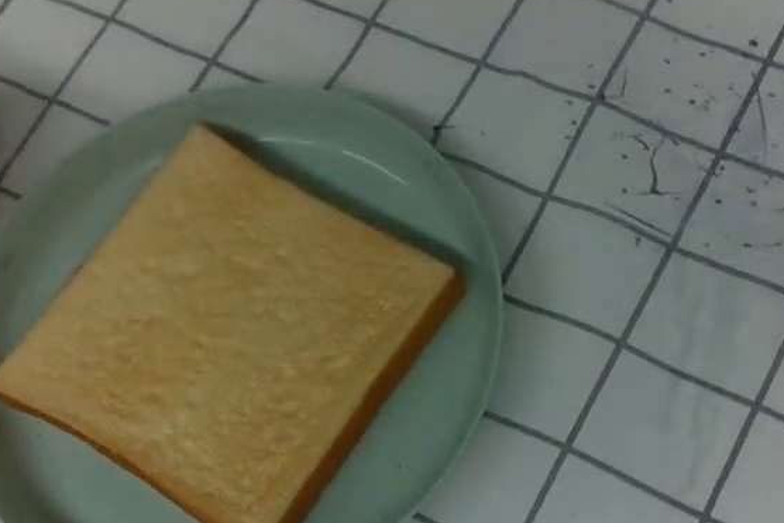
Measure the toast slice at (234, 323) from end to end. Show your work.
Physical size ≈ 10.7 cm
Endpoints: (131, 471), (321, 201)
Apparent size = √((321 - 131)² + (471 - 201)²) = 330 px
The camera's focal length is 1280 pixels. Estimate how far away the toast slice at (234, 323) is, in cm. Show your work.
Depth = focal length × physical size / apparent size = 1280 × 10.7 / 330 = 41.5 cm
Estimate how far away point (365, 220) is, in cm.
44.7
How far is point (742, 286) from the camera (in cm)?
42.2
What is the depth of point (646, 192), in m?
0.441
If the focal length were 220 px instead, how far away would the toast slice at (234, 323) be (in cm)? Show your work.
Depth = focal length × physical size / apparent size = 220 × 10.7 / 330 = 7.1 cm
